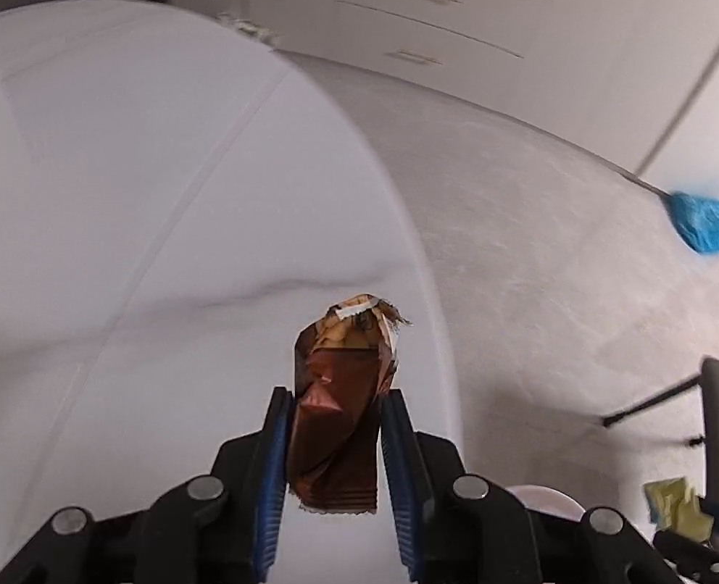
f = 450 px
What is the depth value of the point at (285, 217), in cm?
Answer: 31.2 cm
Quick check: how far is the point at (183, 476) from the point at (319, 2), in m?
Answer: 1.882 m
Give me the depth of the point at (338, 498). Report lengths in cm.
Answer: 10.8 cm
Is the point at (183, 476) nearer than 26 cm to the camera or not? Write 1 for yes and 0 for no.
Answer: 1
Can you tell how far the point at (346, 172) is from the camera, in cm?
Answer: 35.0 cm
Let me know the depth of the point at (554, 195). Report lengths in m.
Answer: 1.639 m
